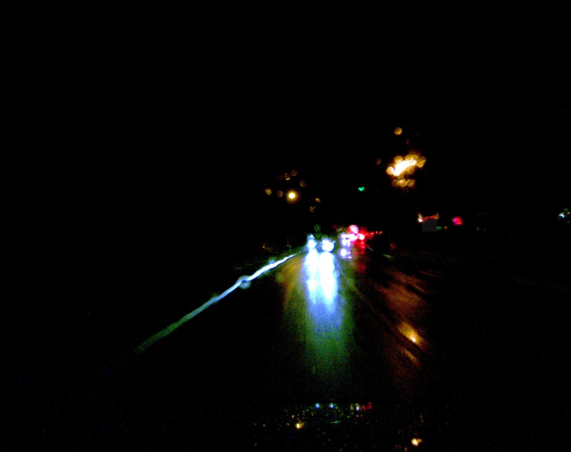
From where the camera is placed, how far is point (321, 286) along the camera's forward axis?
13951mm

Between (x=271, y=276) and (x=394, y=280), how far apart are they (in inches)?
230

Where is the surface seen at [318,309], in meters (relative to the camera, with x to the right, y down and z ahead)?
(0.97, 2.43, 9.17)

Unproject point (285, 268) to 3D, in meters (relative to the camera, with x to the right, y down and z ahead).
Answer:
(0.02, 2.36, 17.48)

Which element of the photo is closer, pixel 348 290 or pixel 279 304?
pixel 279 304

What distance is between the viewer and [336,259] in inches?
1264

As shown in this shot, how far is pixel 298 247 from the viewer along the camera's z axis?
3967cm

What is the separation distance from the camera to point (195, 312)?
7.13m

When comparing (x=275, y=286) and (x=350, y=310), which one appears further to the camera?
(x=275, y=286)

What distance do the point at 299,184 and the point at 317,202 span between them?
5.91 meters

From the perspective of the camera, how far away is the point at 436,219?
66021 millimetres

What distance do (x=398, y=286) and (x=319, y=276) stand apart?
6.07 meters

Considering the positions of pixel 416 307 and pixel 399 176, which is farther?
pixel 399 176

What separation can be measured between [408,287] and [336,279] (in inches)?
176

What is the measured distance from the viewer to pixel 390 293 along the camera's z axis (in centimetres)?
1139

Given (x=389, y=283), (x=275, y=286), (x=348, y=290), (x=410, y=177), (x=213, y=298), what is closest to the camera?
(x=213, y=298)

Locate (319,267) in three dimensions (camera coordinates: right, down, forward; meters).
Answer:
(2.57, 3.15, 23.96)

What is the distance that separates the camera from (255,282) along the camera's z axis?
12.8m

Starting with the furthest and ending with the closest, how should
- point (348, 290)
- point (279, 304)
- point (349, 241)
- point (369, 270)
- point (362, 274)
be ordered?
1. point (349, 241)
2. point (369, 270)
3. point (362, 274)
4. point (348, 290)
5. point (279, 304)

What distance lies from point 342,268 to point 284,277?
988 cm

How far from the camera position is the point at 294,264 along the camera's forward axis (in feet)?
66.5

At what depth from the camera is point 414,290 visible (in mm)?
11760

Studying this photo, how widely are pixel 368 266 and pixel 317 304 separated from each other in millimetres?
14170
